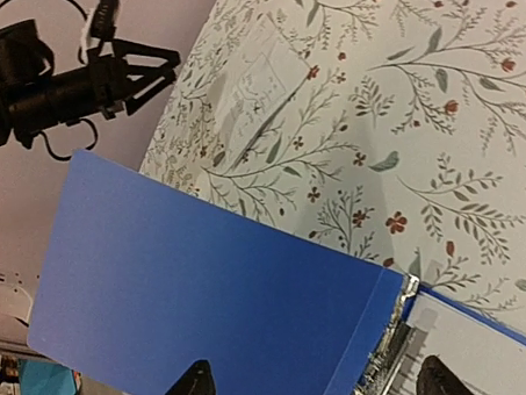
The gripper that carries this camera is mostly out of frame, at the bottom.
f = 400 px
<question>Give the lateral move that would center the gripper on the blue cover at (160,281).</question>
<answer>Left by 9.7cm</answer>
<question>Give the lateral move that would center the gripper on the clip at (372,388).</question>
<answer>Right by 4.1cm</answer>
<question>The clip at (372,388) - up or down from the gripper axis in the wrist image?</question>
<answer>Down</answer>
<question>What is the remaining forward travel for the fingers to reach the clip at (372,388)?</question>
<answer>About 9.6cm</answer>
